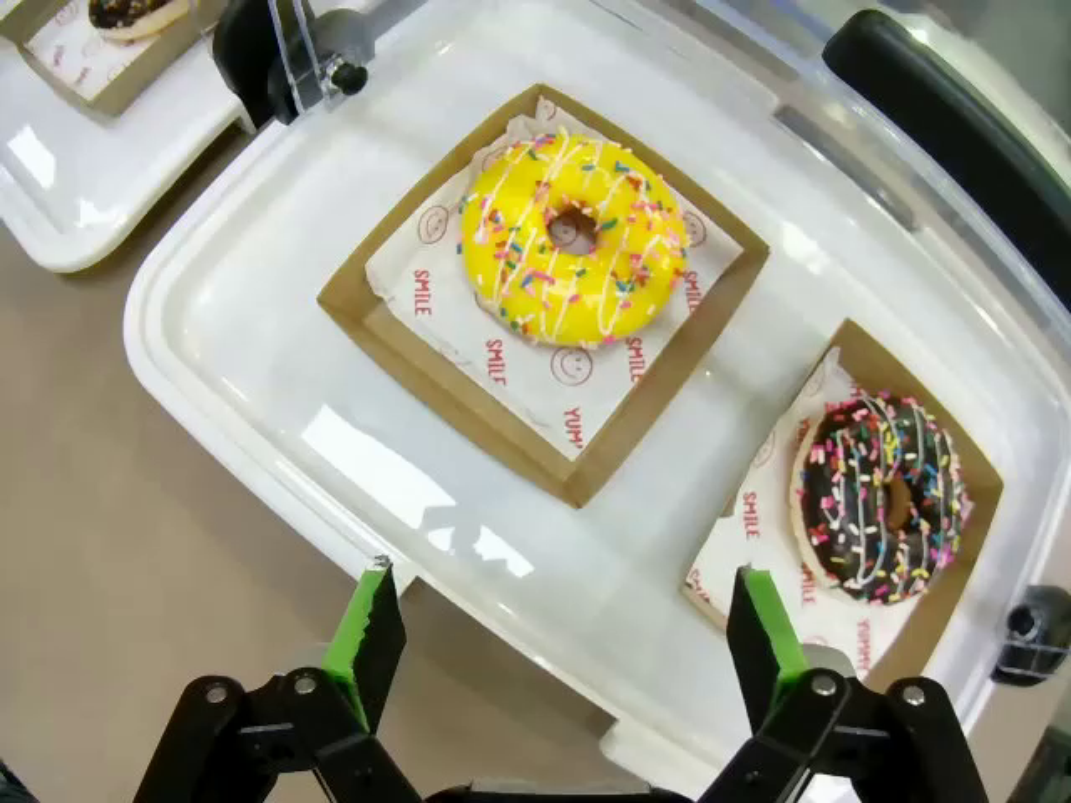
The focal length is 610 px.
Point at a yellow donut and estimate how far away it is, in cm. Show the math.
Pixel: (556, 296)
Endpoints: (488, 168), (655, 315)
Span in pixels = √((655 - 488)² + (315 - 168)²) = 222 px
Real span ≈ 9.2 cm
Depth = focal length · real span / span in pixels = 610 · 9.2 / 222 = 25.3 cm
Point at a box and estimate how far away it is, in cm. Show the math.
Pixel: (358, 310)
Endpoints: (420, 181), (678, 388)
Span in pixels = √((678 - 420)² + (388 - 181)²) = 331 px
Real span ≈ 13.6 cm
Depth = focal length · real span / span in pixels = 610 · 13.6 / 331 = 25.1 cm
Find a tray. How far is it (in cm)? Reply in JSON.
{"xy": [261, 377], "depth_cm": 24.1}
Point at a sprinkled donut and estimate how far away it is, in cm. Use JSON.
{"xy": [879, 506], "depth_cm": 22.4}
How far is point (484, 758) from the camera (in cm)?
23.6
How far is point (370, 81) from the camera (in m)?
0.254
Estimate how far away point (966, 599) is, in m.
0.252
